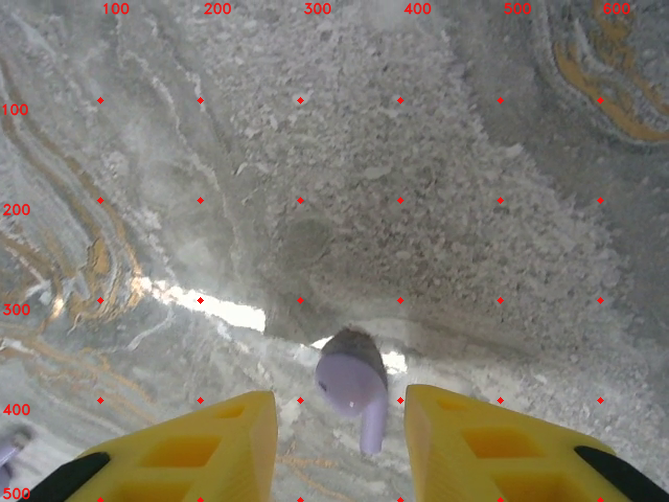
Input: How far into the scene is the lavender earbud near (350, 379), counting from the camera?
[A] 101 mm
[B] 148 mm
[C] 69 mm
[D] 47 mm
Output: A
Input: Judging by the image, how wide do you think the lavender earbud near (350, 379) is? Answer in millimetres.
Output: 16 mm
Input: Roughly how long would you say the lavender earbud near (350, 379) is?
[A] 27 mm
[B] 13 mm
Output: A
